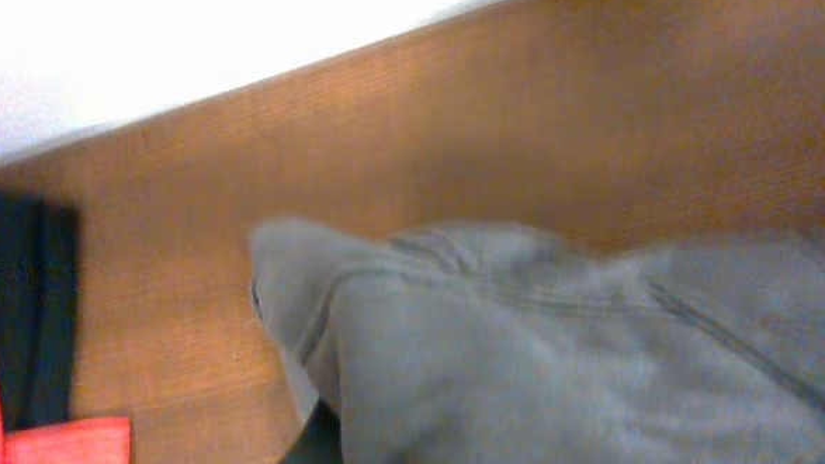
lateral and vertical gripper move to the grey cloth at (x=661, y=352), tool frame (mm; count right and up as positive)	[118, -61]
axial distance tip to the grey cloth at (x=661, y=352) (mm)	71
